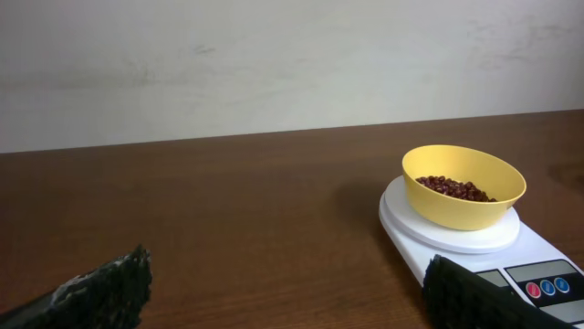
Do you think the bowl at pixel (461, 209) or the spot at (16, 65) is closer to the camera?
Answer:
bowl at pixel (461, 209)
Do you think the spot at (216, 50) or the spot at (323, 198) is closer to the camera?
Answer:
spot at (323, 198)
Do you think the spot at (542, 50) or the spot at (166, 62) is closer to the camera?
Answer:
spot at (166, 62)
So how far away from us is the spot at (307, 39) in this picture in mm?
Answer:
556
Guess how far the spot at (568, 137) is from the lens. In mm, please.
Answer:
592
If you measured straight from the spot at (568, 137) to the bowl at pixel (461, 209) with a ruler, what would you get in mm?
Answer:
513
